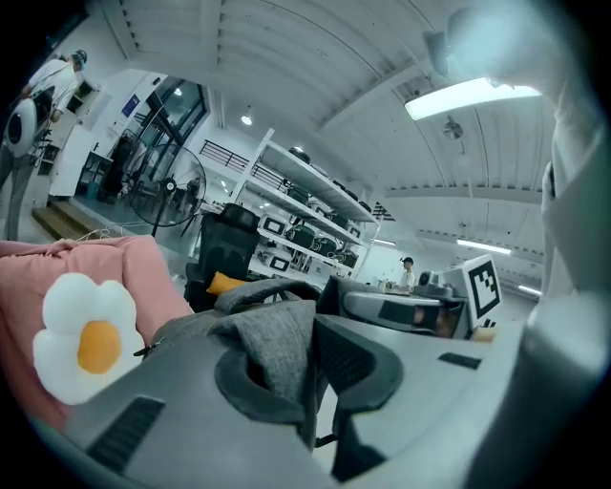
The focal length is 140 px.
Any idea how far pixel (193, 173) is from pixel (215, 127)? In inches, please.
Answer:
297.0 inches
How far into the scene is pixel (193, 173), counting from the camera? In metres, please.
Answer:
1.187 metres
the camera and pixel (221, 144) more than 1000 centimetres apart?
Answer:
no
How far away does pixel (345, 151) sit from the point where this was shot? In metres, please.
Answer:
2.158 metres
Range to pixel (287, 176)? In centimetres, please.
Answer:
192.2 centimetres
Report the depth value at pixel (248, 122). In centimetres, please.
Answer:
491.7 centimetres
